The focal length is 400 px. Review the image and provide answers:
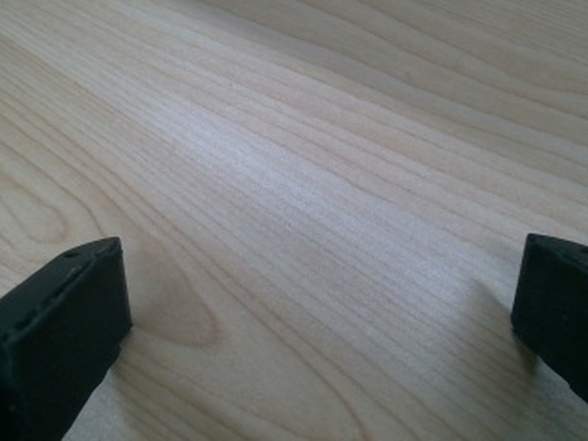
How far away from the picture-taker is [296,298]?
3.93 inches

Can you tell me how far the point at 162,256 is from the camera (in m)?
0.104

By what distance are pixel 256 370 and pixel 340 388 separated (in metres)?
0.020

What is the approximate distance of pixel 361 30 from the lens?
0.144 metres

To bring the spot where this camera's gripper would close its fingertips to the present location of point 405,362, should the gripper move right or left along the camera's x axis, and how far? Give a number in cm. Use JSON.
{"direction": "right", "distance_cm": 2.0}

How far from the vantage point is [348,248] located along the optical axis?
0.348 ft

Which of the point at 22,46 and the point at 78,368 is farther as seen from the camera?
the point at 22,46

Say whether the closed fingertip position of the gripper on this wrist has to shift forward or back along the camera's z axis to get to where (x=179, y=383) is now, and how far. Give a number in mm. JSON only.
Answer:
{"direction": "back", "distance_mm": 22}

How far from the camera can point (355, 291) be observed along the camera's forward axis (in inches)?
3.99

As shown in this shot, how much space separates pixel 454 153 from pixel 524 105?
32mm

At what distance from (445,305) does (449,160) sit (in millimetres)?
44

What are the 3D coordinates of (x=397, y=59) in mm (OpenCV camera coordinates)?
(36, -55, 138)

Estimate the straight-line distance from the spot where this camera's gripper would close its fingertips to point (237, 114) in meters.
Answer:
0.048

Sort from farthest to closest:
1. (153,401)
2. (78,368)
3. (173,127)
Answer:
1. (173,127)
2. (153,401)
3. (78,368)

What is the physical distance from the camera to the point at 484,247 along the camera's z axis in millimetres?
107

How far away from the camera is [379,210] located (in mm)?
111

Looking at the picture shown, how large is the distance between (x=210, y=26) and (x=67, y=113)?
0.058 metres

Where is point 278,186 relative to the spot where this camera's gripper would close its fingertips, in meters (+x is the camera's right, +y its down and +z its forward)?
(-0.011, -0.016, 0.001)

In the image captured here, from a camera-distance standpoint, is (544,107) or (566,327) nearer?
(566,327)

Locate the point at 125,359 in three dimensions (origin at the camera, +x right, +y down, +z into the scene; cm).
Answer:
(-3.9, 3.2, 9.2)

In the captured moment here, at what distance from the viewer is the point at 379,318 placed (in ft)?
0.322

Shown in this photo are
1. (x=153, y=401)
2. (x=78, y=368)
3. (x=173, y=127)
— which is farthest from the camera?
(x=173, y=127)

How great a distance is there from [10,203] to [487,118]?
0.473 ft

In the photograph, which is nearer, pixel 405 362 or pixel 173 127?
pixel 405 362

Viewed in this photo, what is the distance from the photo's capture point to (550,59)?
0.139 metres

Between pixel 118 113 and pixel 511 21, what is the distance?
143 mm

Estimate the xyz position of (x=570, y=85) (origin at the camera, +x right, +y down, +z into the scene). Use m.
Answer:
(0.092, -0.045, 0.134)
